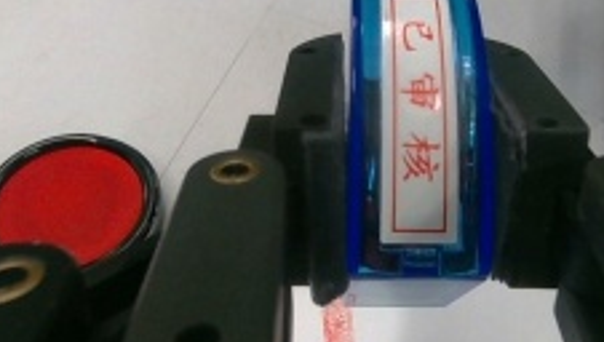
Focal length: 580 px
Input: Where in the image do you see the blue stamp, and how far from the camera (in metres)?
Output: (418,142), 0.094m
